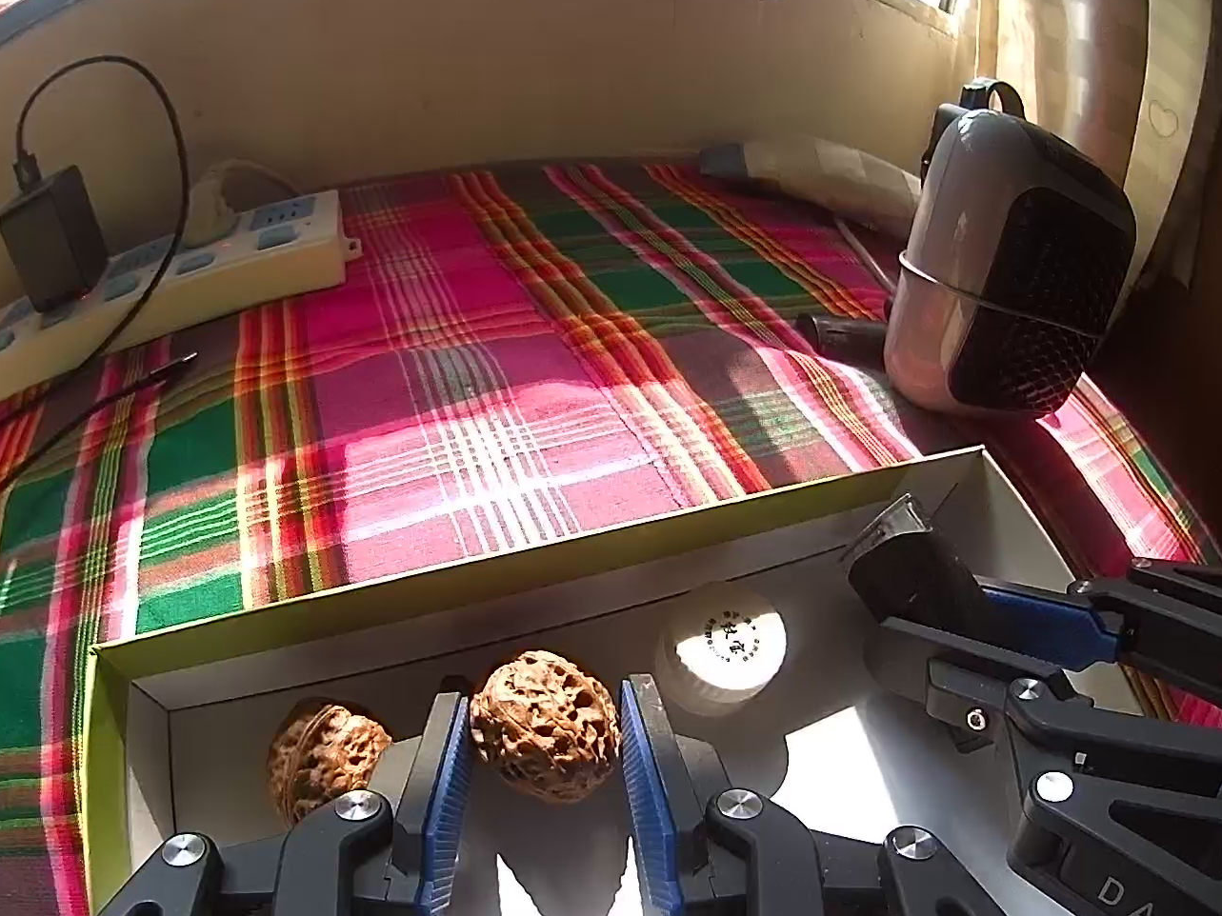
Grasp planning: width of the pale brown walnut located at (544,719) (cm)? Reply in plain English.
The pale brown walnut located at (544,719): about 2.9 cm.
